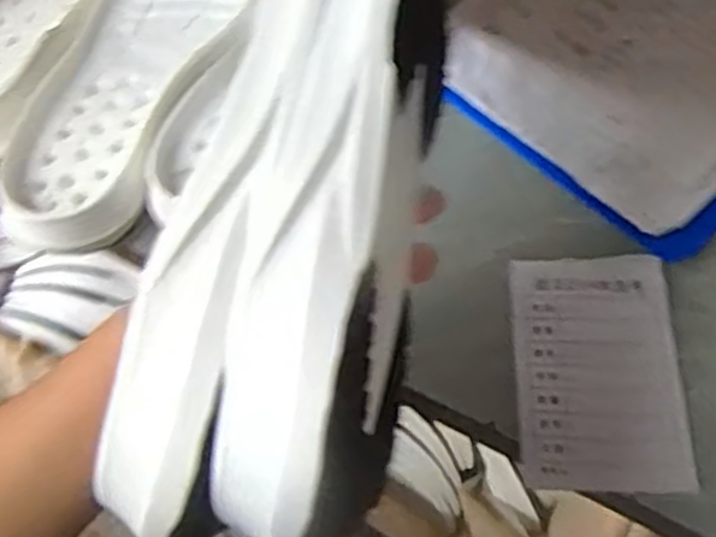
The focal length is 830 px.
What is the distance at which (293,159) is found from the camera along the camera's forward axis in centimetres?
27.3

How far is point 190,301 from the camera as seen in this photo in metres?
0.276

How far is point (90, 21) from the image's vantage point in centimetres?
56.0

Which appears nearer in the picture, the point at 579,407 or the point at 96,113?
the point at 579,407

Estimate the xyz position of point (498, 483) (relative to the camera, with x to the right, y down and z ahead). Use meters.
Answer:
(0.188, 0.286, 1.130)

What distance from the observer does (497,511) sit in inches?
44.15

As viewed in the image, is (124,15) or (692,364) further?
(124,15)

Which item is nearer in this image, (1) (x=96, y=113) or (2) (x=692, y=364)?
(2) (x=692, y=364)

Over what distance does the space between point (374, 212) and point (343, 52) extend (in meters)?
0.054

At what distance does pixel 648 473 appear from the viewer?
1.408 ft

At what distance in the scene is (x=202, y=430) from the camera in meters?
0.268

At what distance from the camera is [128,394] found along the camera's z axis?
0.276 meters

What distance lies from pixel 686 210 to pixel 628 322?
77 mm

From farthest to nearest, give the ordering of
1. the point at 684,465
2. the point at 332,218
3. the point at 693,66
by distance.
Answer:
the point at 693,66 → the point at 684,465 → the point at 332,218

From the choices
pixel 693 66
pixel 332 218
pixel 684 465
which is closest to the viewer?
pixel 332 218

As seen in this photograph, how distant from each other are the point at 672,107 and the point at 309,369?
1.176 ft

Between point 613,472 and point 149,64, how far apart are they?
14.91 inches

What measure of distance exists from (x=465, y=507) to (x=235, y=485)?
3.062 ft

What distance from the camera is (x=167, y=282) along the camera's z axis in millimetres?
279

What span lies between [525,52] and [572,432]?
0.245 metres

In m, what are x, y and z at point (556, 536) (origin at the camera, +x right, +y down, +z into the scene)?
(0.253, 0.339, 1.083)

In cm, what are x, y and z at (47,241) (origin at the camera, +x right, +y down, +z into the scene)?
(-18.0, -1.6, 47.7)

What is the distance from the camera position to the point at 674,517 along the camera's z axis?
16.65 inches
